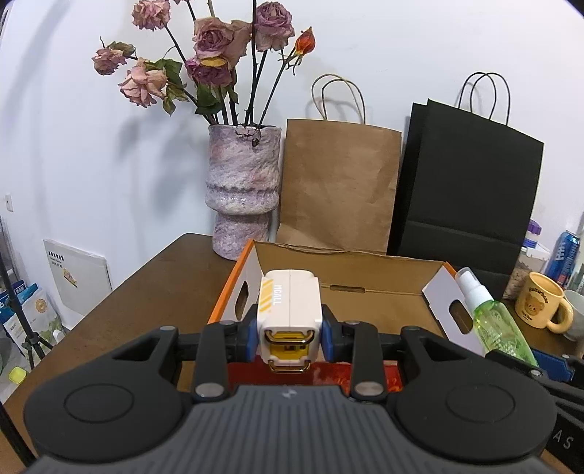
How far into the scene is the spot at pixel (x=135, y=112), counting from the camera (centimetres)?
53 centimetres
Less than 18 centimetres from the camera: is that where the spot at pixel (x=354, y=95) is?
no
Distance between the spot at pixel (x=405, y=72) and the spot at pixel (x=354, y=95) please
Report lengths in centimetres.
11 centimetres
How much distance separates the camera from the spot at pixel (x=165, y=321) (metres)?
0.32 metres
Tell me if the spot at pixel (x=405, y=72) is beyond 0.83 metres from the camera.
no
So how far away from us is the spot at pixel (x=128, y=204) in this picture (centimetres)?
63 centimetres
